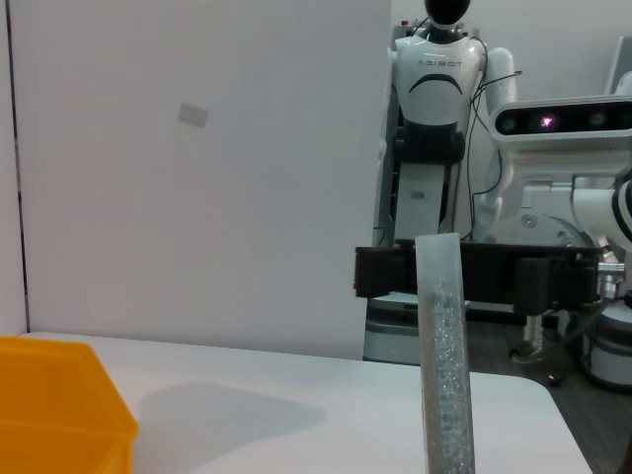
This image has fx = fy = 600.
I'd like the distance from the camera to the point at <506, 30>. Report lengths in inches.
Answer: 93.3
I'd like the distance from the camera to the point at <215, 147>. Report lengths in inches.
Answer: 25.8
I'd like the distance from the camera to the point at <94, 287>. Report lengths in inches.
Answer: 27.7
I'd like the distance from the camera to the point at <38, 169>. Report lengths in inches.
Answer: 26.7
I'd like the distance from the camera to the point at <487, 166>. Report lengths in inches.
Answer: 88.0
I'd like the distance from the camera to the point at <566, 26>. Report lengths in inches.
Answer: 92.5
